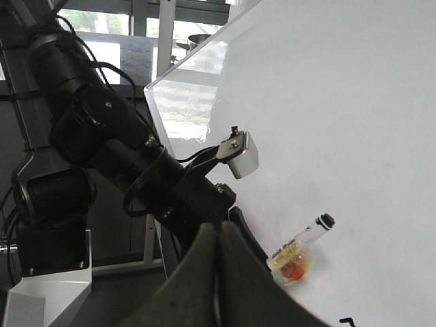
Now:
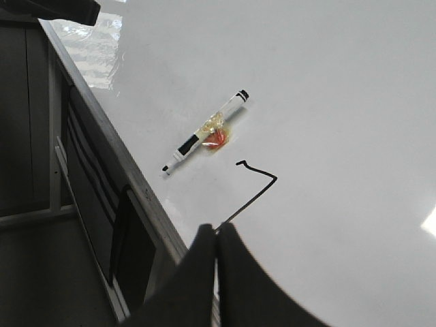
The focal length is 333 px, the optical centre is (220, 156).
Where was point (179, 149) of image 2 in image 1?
hidden
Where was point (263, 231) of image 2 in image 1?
out of view
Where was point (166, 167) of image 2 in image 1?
hidden
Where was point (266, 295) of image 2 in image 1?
on the gripper
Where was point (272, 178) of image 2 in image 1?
out of view
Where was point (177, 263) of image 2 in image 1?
out of view
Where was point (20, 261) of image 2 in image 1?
[112, 313]
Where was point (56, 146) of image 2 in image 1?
hidden
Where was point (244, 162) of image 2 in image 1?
[350, 320]
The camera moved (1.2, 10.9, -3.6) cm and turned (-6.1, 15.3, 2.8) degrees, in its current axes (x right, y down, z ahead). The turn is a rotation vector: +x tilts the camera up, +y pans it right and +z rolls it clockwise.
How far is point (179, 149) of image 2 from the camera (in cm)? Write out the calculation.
In image 1: hidden, so can't triangulate
Depth by eye: about 41.4 cm
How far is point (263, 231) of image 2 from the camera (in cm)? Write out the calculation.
In image 1: out of view, so can't triangulate
Depth by eye: about 33.7 cm
